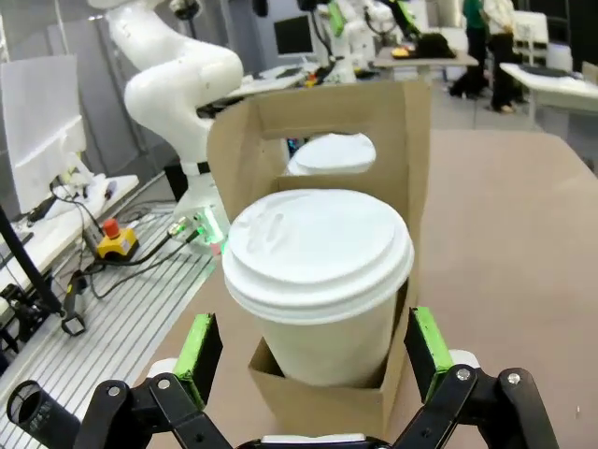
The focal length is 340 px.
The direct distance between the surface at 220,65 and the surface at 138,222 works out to 54 centimeters.
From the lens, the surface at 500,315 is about 28 centimeters away.
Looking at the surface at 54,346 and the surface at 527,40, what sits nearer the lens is the surface at 54,346.
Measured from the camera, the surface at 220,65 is 61 centimeters away.
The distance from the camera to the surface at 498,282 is 31 centimeters.
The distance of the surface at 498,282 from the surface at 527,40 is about 508 centimeters.
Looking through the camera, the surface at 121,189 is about 88 centimeters away.
